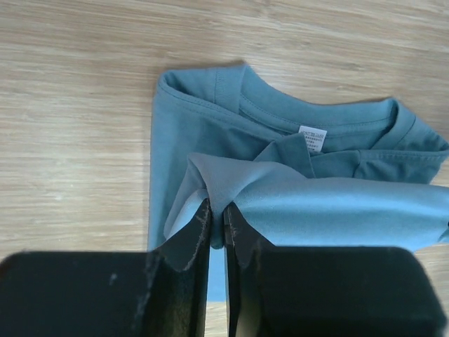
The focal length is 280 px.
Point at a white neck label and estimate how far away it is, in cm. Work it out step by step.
Pixel: (316, 136)
Edges: (308, 150), (313, 128)
Span in pixels = sqrt((313 - 308)^2 + (150 - 128)^2) = 23 px
Actual span: about 2.0 cm
Depth = focal length * actual span / span in pixels = 280 * 2.0 / 23 = 24.3 cm
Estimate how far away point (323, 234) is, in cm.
18.0
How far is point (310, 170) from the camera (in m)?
0.241
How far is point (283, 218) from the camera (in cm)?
17.0
